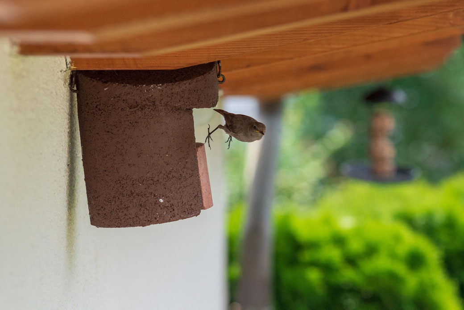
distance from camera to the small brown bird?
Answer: roughly 1050 mm
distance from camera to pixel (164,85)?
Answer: roughly 954 mm
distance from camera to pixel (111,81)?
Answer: roughly 948 mm
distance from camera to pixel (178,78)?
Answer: roughly 967 mm
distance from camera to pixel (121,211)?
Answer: roughly 959 mm
